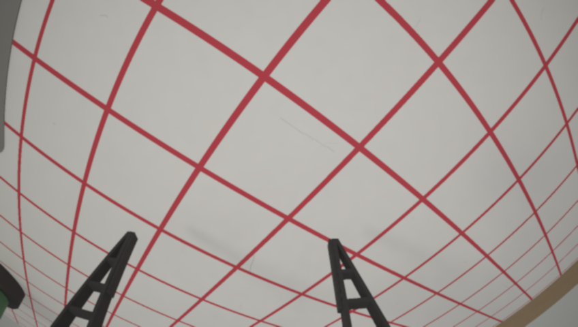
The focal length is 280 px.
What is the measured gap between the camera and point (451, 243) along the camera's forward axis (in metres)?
0.152

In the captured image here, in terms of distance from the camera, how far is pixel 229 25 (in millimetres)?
88

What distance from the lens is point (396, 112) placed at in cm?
10.7

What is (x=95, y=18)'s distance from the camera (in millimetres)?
81

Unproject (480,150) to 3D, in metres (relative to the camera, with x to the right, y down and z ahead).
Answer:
(0.094, -0.006, 0.118)

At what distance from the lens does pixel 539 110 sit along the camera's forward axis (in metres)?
0.106

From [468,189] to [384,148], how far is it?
60 mm

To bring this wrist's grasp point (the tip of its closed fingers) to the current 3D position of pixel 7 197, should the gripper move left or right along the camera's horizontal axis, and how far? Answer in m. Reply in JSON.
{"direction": "left", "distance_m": 0.166}

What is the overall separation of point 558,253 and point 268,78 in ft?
1.021

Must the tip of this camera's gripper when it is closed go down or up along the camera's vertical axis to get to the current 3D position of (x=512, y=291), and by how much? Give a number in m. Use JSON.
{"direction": "down", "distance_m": 0.099}

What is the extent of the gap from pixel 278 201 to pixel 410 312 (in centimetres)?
16.2

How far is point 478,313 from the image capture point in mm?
219

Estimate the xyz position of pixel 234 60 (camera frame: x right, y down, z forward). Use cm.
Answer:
(-1.9, -3.7, 9.5)

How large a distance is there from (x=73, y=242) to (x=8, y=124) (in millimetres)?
86

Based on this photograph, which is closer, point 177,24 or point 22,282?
point 177,24

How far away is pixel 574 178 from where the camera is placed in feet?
0.433

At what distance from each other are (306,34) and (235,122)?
0.043m

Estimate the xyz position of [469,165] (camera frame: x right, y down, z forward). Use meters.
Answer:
(0.090, 0.001, 0.122)

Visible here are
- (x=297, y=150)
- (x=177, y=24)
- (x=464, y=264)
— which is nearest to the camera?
(x=177, y=24)

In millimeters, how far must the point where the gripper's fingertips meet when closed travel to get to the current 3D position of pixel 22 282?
275

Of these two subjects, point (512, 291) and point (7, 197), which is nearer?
point (7, 197)

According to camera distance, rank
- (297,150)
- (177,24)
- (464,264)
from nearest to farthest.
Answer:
1. (177,24)
2. (297,150)
3. (464,264)

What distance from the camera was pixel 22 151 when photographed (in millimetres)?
109

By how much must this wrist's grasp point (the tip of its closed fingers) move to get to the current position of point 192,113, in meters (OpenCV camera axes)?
(-0.012, -0.052, -0.007)

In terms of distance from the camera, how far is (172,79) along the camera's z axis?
97mm

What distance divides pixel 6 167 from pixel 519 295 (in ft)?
1.510
